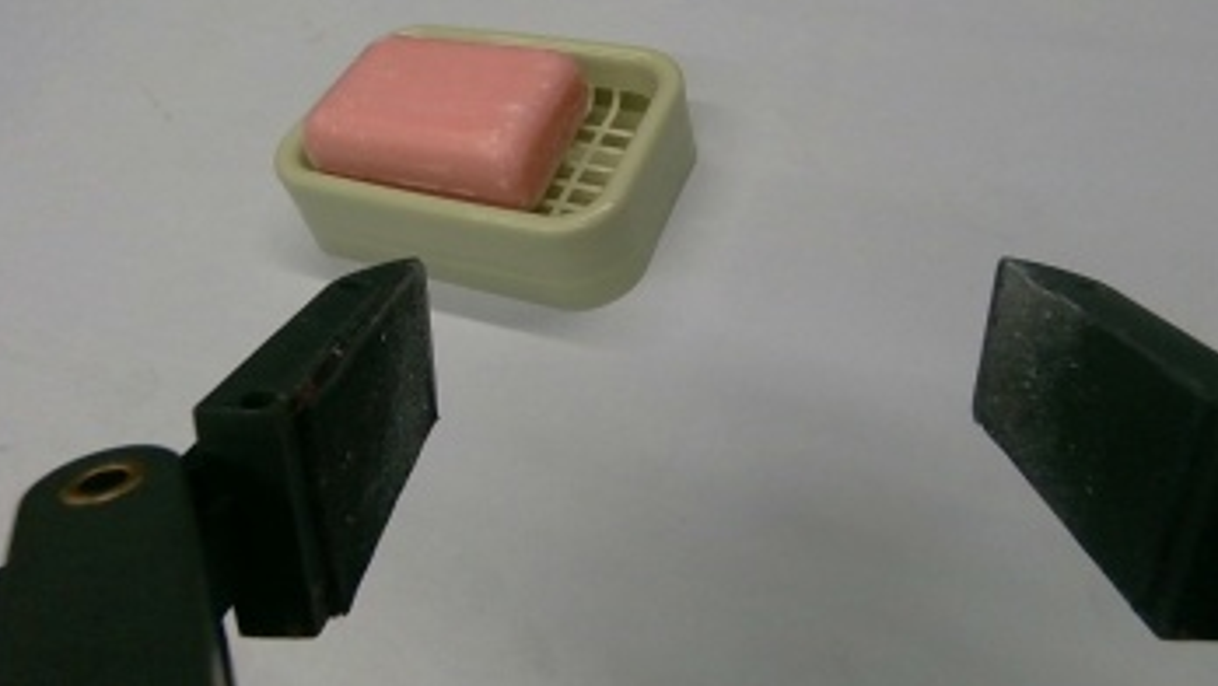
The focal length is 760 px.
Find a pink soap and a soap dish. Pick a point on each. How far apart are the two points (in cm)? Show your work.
Pink soap: pixel (446, 117), depth ≈ 22.2 cm
Soap dish: pixel (558, 253), depth ≈ 21.1 cm
Difference across the image ≈ 5.3 cm
Depth difference = 22.2 − 21.1 = 1.1 cm
Total distance = √(difference across the image² + depth difference²) = √(5.3² + 1.1²) = 5.4 cm
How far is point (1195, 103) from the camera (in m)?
0.247
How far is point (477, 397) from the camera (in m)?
0.214
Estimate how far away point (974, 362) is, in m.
0.200
